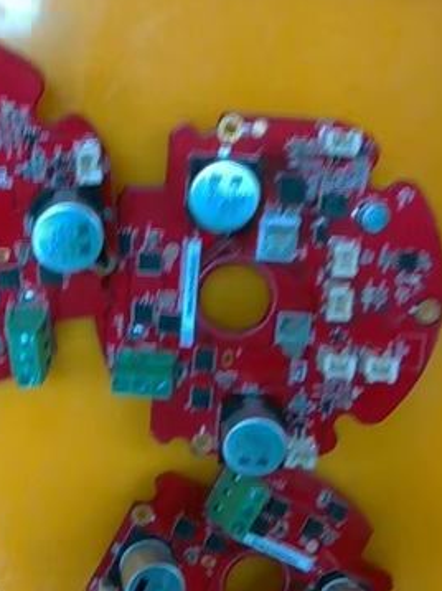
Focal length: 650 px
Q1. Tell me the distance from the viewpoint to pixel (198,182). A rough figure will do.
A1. Around 148 millimeters.

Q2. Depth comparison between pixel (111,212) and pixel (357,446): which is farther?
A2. Pixel (357,446).

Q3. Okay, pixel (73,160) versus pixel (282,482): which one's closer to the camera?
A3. Pixel (73,160).

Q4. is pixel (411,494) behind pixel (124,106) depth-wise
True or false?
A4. True.

